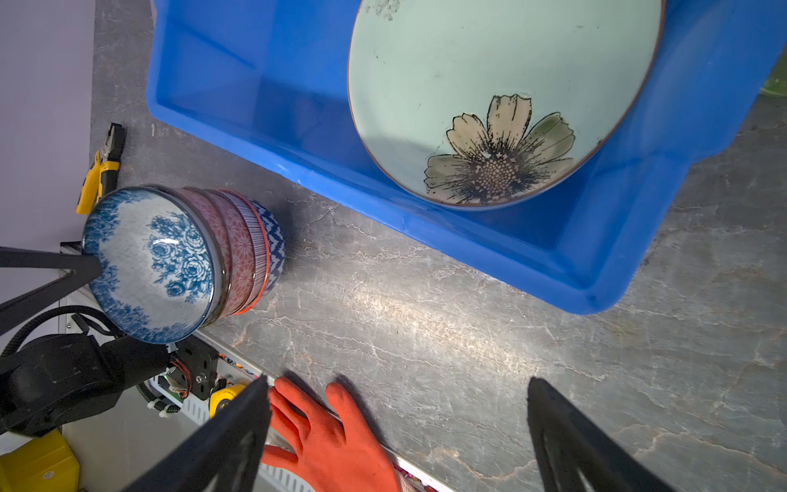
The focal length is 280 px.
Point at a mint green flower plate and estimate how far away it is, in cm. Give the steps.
Pixel: (490, 85)
Endpoints: (350, 105), (631, 105)
Apparent span = 631 - 350 = 281 px
Physical span ≈ 18.4 cm
Depth = focal length * physical span / apparent span = 280 * 18.4 / 281 = 18.3 cm
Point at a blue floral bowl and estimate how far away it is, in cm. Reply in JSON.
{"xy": [153, 259], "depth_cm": 24.9}
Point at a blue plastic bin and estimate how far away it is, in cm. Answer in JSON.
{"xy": [255, 85], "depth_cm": 30.3}
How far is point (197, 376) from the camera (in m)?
0.373
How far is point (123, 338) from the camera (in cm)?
35.8
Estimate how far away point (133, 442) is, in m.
0.466
